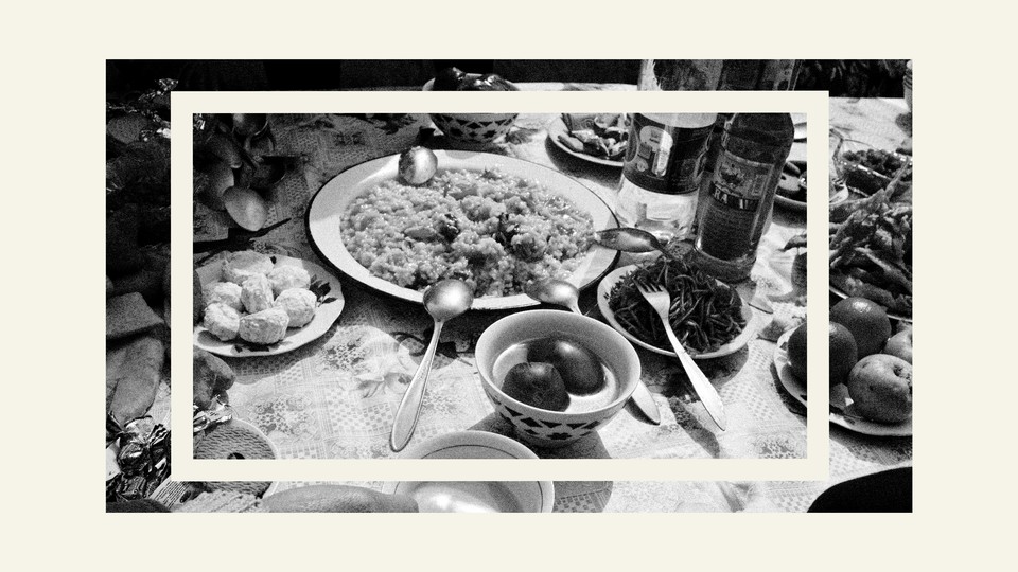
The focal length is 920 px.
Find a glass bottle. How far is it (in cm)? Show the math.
Position in the image: (742, 192)
Edges: (717, 276), (766, 113)
Apparent size = √((766 − 717)² + (276 − 113)²) = 170 px
Physical size ≈ 17.0 cm
Depth = focal length × physical size / apparent size = 920 × 17.0 / 170 = 92.0 cm
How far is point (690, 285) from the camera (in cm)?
89.4
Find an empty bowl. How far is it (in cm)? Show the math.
Position in the image: (475, 488)
Edges: (388, 482), (554, 488)
Apparent size = √((554 − 388)² + (488 − 482)²) = 166 px
Physical size ≈ 13.2 cm
Depth = focal length × physical size / apparent size = 920 × 13.2 / 166 = 73.2 cm
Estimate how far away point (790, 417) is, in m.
0.829
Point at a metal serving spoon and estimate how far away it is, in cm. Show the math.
Position in the image: (440, 311)
Edges: (396, 451), (455, 280)
Apparent size = √((455 − 396)² + (451 − 280)²) = 181 px
Physical size ≈ 17.4 cm
Depth = focal length × physical size / apparent size = 920 × 17.4 / 181 = 88.4 cm
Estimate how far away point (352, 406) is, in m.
0.810
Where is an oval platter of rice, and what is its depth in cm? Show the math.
Position in the image: (461, 227)
Edges: (306, 222), (614, 227)
Apparent size = √((614 − 306)² + (227 − 222)²) = 308 px
Physical size ≈ 32.6 cm
Depth = focal length × physical size / apparent size = 920 × 32.6 / 308 = 97.4 cm
